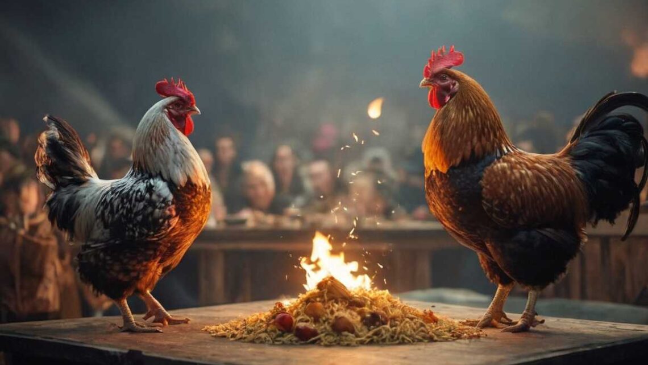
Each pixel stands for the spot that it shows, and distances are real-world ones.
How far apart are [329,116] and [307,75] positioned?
3.47 feet

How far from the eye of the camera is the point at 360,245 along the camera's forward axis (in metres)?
8.92

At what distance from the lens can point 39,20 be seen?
10711mm

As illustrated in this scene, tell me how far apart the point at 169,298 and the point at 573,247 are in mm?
6779

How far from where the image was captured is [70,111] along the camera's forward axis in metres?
11.0

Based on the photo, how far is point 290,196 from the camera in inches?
428

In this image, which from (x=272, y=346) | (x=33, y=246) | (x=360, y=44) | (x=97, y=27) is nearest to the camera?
(x=272, y=346)

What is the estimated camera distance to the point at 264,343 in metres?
3.77

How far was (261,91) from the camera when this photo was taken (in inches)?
527

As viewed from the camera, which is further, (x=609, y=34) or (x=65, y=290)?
(x=609, y=34)

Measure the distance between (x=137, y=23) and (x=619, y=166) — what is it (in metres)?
9.53

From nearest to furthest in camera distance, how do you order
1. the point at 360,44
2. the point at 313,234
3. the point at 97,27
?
1. the point at 313,234
2. the point at 97,27
3. the point at 360,44

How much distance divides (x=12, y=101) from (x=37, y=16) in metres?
1.49

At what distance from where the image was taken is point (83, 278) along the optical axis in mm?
4262

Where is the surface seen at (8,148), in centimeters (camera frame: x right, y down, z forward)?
(-384, -41, 888)

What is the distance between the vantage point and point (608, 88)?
12.3 m

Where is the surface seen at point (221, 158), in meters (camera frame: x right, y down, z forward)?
(-1.61, -0.38, 11.49)

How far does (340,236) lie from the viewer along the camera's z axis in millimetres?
9000

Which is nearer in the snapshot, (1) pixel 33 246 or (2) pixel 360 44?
(1) pixel 33 246

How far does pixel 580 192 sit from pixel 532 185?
0.34m

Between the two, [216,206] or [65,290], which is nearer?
[65,290]

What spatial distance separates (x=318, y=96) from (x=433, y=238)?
527 cm

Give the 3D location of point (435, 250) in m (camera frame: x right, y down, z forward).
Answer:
(1.55, 0.94, 10.14)
